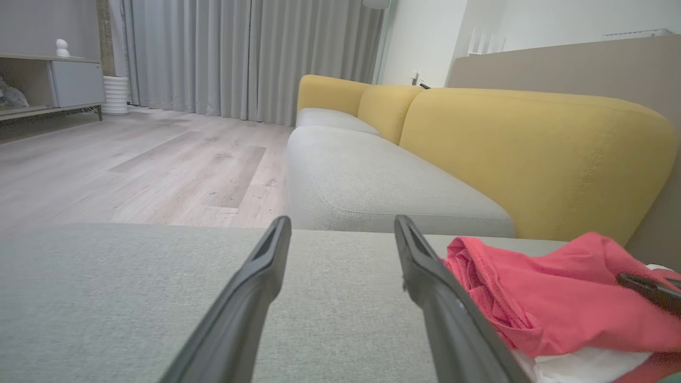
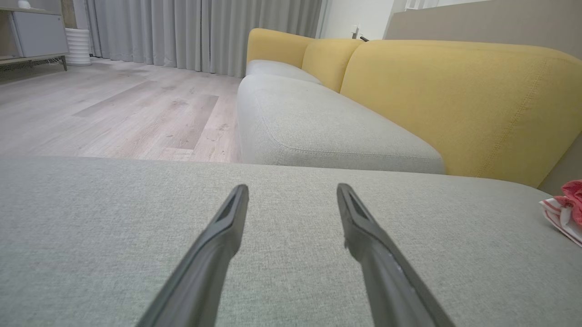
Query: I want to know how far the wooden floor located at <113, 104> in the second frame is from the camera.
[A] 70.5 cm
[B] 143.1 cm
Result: [B]
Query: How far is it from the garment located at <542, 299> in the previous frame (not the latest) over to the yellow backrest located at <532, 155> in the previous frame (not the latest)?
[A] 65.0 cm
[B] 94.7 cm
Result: [A]
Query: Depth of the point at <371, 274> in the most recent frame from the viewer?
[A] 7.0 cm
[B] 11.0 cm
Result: [A]
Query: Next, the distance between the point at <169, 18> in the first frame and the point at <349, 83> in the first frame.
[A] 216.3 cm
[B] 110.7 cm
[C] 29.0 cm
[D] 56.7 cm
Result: [A]
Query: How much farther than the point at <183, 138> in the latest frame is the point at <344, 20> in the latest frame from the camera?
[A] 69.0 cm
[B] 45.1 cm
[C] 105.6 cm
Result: [C]
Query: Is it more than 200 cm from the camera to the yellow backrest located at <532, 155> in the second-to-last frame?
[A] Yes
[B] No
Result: [B]
